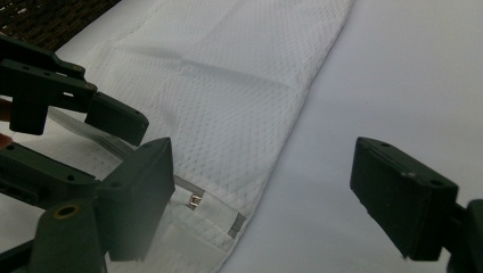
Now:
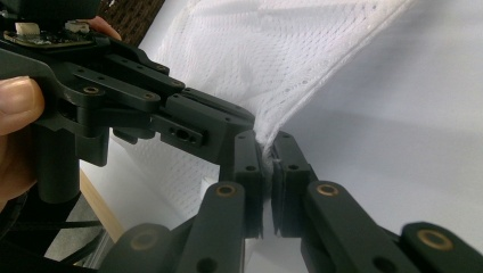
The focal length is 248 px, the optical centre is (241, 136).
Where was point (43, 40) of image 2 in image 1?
out of view
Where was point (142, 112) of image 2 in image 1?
moved
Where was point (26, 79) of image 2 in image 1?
out of view
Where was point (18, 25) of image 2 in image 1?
out of view
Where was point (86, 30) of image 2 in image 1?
out of view
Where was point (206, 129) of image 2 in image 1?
moved
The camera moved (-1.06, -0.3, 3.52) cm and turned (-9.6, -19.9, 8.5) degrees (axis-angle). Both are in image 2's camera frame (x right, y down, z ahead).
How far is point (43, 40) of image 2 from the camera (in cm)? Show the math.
Same point in image 1: out of view, so can't triangulate
Depth by eye ≈ 11.4 cm
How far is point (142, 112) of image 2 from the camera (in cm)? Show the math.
Same point in image 1: it moved, so can't triangulate
Depth by eye ≈ 11.0 cm
